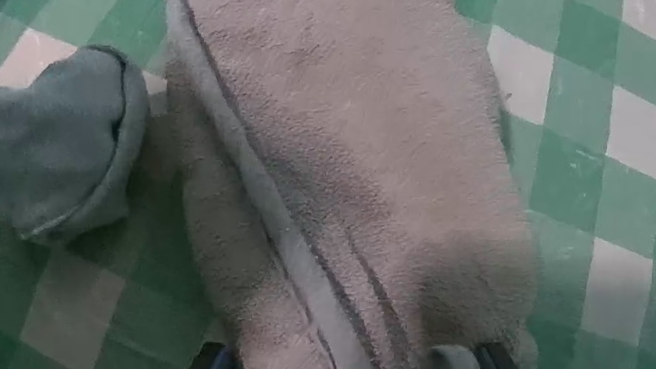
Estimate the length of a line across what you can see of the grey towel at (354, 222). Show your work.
True span ≈ 8.7 cm
Edge pixels: (196, 256), (514, 189)
Apparent span = √((514 - 196)² + (256 - 189)²) = 325 px
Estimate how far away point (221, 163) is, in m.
0.116
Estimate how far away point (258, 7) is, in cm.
12.5
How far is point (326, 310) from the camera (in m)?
0.103
